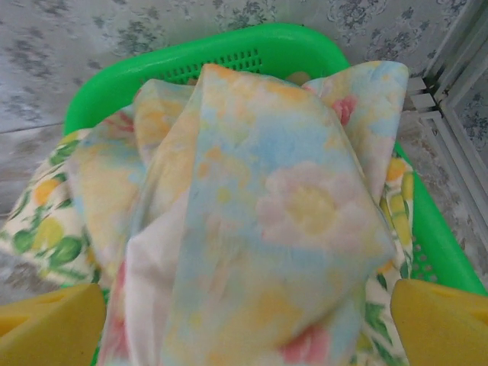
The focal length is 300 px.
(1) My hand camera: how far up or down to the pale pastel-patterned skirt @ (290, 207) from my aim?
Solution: 0.2 centimetres up
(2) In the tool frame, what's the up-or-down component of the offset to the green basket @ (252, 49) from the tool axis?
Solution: 6.6 centimetres up
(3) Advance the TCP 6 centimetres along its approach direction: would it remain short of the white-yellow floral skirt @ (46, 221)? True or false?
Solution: true
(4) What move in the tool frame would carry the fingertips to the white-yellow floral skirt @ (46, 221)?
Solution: 14.1 centimetres left; 4.1 centimetres down; 10.7 centimetres forward
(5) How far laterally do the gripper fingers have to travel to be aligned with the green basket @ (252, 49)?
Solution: 0.7 centimetres right
